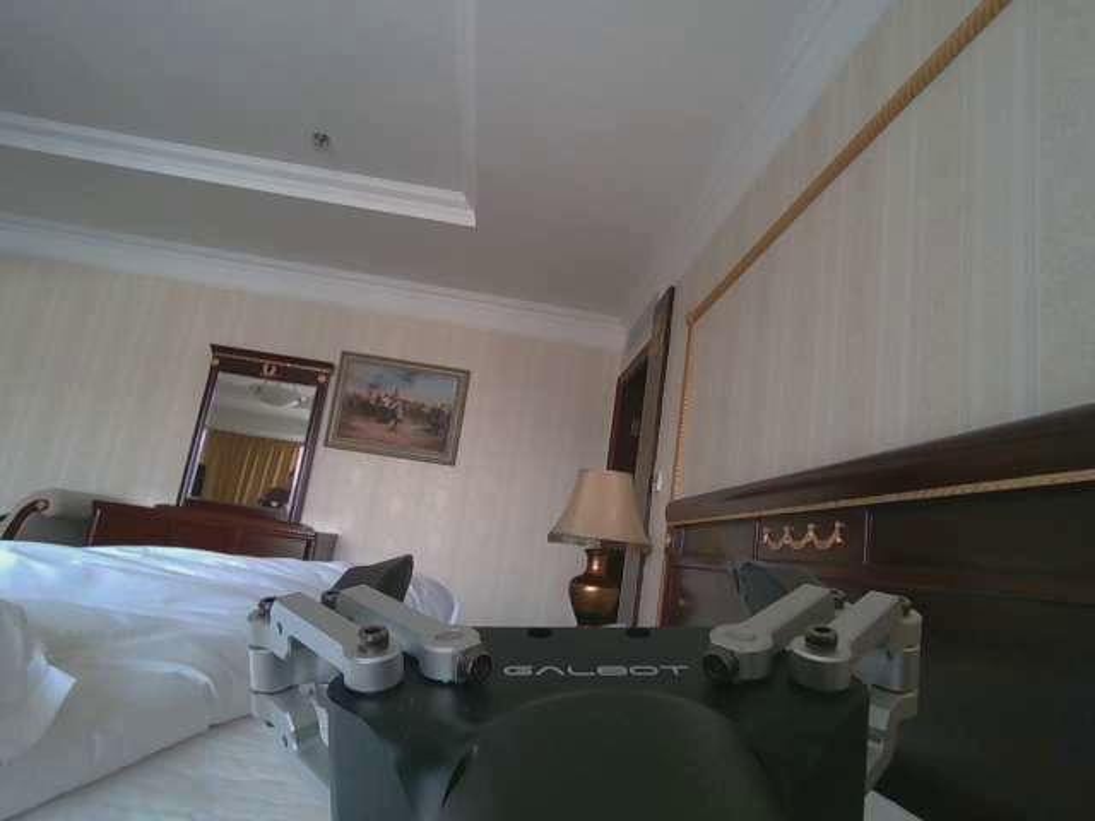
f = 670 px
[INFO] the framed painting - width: 76cm.
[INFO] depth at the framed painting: 399cm.
